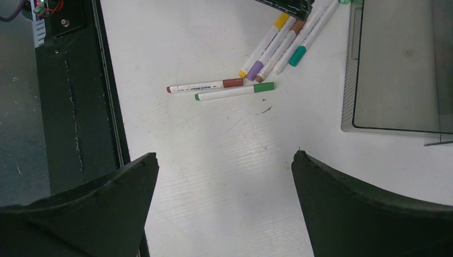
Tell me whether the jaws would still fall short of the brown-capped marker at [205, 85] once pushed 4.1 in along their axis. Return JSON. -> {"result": true}
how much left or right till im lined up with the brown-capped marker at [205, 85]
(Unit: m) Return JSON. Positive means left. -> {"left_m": 0.032}
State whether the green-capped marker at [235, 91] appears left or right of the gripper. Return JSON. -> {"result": "right"}
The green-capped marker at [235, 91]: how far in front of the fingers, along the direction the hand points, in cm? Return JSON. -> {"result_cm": 19.0}
